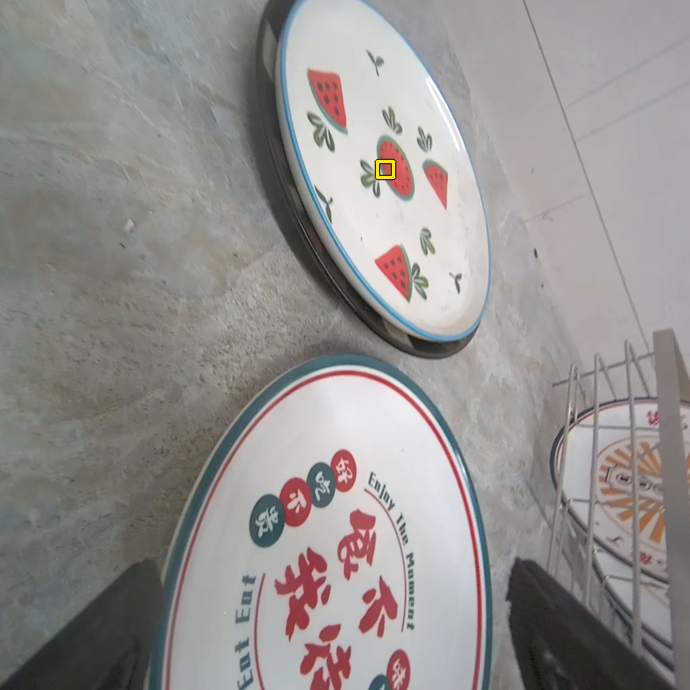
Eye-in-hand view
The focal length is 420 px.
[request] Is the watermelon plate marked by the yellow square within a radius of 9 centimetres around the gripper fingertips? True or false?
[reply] false
